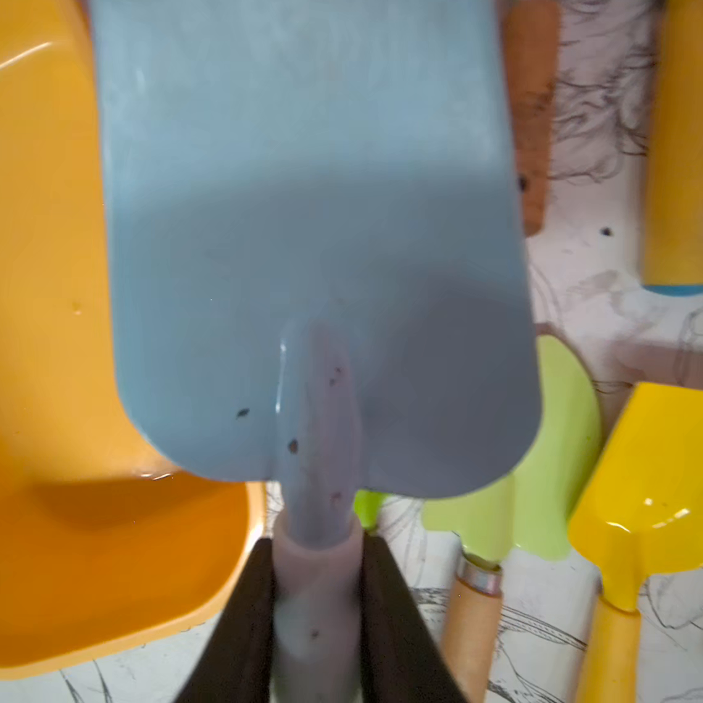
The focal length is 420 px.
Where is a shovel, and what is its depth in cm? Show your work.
Pixel: (697, 454)
Opposite edges: (581, 497), (695, 568)
Apparent span = sqrt((695 - 581)^2 + (568 - 497)^2) = 134 px
Actual span: about 6.1 cm
Distance = focal length * actual span / apparent span = 420 * 6.1 / 134 = 19.1 cm
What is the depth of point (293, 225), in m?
0.08
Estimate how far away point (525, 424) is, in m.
0.08
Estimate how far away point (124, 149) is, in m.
0.08
